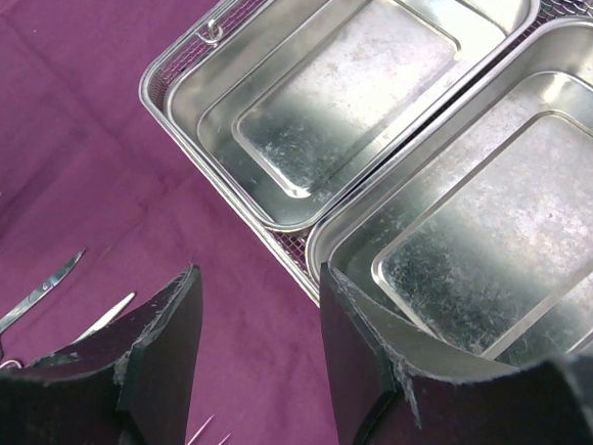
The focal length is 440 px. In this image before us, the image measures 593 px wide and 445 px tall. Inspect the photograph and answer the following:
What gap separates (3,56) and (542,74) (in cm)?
50.3

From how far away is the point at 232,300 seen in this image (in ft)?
1.07

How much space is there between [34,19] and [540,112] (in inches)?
19.26

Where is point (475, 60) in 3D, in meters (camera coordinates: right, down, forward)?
(0.133, -0.120, 0.339)

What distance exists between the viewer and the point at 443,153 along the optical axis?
0.32 m

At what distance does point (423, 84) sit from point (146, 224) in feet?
0.80

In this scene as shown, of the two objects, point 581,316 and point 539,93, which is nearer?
point 581,316

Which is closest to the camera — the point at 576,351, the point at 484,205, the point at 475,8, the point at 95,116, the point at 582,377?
the point at 582,377

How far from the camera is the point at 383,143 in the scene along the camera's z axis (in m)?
0.33

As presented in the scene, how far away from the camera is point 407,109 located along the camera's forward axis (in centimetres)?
33.7

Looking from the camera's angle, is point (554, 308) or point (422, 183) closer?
point (554, 308)

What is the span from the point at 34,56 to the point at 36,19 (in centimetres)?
4.8

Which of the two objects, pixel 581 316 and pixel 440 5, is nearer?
pixel 581 316

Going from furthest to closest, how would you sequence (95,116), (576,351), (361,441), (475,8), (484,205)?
1. (95,116)
2. (475,8)
3. (484,205)
4. (576,351)
5. (361,441)

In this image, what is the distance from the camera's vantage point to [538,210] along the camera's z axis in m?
0.30

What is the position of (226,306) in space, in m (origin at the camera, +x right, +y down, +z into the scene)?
(-0.053, 0.062, 0.326)

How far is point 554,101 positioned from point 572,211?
0.261 ft

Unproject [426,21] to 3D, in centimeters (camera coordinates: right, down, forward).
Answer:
(10.2, -15.9, 35.8)

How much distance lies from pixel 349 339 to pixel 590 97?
1.006 ft

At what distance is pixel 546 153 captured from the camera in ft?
1.02

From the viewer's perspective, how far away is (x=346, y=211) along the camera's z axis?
0.28m

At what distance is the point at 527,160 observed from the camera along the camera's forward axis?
31.1 cm

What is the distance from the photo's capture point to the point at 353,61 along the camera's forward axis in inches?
14.08
